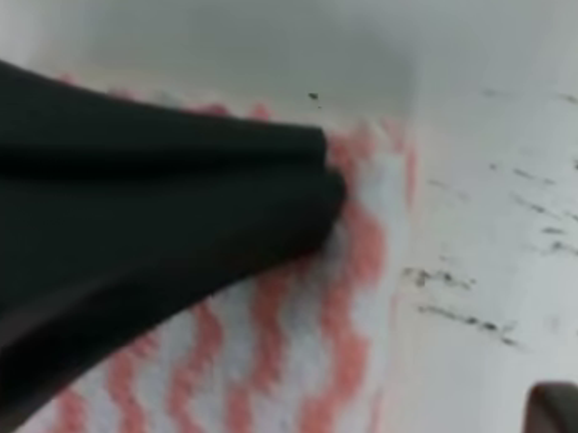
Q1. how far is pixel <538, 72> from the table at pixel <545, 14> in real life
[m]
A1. 0.009

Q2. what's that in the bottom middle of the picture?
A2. a red and white striped cloth

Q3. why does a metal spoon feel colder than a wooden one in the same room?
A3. metal conducts heat away from your hand faster than wood does, so it feels colder even at the same temperature.

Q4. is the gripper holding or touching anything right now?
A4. yeah, its dark finger is up against a red and white striped cloth.

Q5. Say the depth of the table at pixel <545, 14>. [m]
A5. 0.174

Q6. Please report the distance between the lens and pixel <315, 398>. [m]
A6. 0.190

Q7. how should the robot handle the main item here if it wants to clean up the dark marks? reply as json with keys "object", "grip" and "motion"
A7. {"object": "striped cloth", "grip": "pinch it firmly or press it flat so it doesn't slip", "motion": "wipe back and forth over the marks with light, even pressure"}

